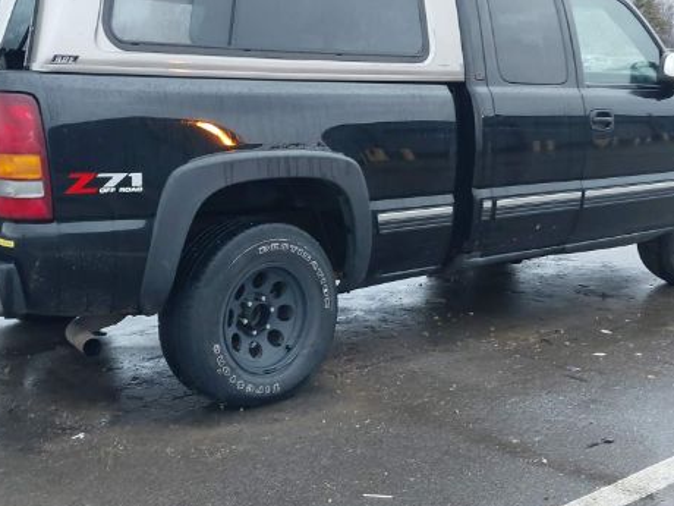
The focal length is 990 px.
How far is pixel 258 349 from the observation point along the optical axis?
472 cm

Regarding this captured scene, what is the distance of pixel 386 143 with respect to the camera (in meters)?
4.97

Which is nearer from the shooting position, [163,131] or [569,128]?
[163,131]

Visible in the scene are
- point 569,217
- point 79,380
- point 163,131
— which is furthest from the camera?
point 569,217

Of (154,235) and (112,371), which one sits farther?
(112,371)

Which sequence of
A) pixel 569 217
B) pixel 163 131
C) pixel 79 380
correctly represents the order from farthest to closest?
pixel 569 217, pixel 79 380, pixel 163 131

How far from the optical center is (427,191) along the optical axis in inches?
207

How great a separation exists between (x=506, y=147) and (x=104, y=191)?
8.12 feet

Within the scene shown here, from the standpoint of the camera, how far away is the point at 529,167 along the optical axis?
572 centimetres

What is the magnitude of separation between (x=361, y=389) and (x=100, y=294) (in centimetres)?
158

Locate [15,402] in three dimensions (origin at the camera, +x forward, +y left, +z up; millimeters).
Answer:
(4687, 1569, -730)

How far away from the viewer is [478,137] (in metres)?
5.39

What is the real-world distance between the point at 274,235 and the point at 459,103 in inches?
57.5

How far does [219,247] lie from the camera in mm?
4404

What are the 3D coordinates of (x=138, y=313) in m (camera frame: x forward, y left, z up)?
(4.27, 0.87, -0.26)

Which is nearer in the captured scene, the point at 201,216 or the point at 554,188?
the point at 201,216

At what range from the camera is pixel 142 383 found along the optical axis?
5030mm

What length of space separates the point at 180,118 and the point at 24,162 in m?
0.70

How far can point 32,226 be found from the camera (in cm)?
383

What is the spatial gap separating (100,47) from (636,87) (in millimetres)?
3763

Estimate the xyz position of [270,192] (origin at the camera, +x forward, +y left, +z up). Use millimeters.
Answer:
(4675, 317, 284)

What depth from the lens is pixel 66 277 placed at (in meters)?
3.94

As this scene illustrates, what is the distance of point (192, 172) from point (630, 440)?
225 cm
